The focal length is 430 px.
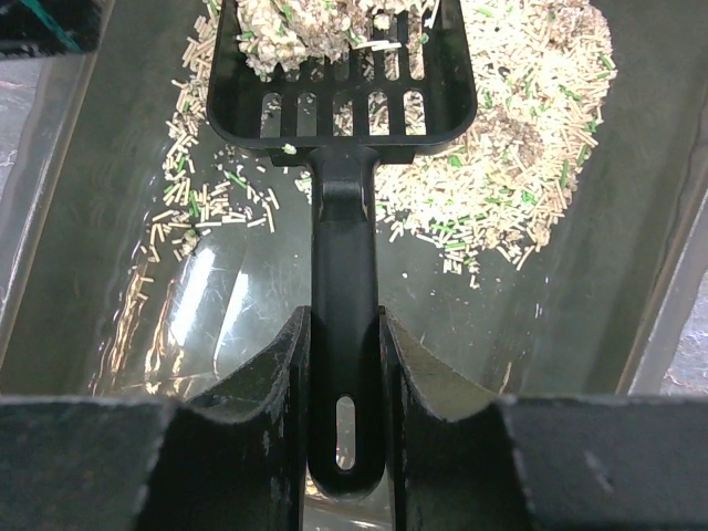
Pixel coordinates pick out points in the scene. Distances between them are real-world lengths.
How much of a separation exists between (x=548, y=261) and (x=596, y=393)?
0.078m

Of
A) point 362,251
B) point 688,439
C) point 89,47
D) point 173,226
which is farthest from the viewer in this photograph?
point 173,226

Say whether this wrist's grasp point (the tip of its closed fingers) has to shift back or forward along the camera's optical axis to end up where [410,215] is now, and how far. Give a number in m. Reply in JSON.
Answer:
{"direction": "forward", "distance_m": 0.082}

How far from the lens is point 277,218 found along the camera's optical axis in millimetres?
229

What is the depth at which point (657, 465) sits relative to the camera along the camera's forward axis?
0.031 metres

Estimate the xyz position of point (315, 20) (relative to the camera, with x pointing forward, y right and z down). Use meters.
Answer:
(0.186, -0.016, -0.106)

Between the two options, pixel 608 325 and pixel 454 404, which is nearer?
pixel 454 404

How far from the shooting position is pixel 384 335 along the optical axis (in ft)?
0.397

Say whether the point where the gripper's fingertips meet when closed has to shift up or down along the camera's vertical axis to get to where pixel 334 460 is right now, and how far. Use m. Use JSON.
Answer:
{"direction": "down", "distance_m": 0.035}

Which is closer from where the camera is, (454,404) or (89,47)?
(454,404)

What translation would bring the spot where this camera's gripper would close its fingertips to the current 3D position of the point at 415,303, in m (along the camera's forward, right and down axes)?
(0.084, 0.036, 0.002)

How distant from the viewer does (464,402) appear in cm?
7.5

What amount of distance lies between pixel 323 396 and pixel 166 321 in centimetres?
13.6

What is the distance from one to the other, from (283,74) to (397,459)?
0.551ft

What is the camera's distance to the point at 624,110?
8.87 inches

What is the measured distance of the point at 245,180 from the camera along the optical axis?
8.95 inches

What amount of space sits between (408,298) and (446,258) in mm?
30

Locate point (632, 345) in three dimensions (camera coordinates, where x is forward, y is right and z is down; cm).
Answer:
(17.2, 11.2, 3.2)

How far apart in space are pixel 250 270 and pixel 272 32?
113 millimetres

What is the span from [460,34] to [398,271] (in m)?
0.115

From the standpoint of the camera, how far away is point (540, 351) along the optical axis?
0.755ft

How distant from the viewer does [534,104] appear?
9.20 inches

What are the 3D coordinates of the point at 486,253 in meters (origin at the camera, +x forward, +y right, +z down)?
(0.235, 0.073, -0.007)

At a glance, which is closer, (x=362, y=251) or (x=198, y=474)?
(x=198, y=474)

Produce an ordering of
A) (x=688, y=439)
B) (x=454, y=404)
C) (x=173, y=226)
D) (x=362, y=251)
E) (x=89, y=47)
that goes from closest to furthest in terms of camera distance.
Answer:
(x=688, y=439), (x=454, y=404), (x=89, y=47), (x=362, y=251), (x=173, y=226)

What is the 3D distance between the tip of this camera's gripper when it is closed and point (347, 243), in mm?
27

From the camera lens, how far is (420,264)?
0.766 ft
